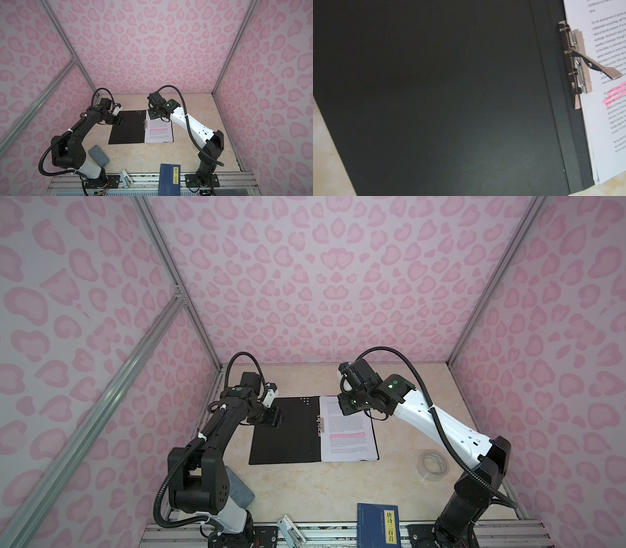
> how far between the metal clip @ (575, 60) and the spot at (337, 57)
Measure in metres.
0.252
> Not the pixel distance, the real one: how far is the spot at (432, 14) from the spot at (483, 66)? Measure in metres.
0.069
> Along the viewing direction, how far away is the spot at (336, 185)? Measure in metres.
0.187
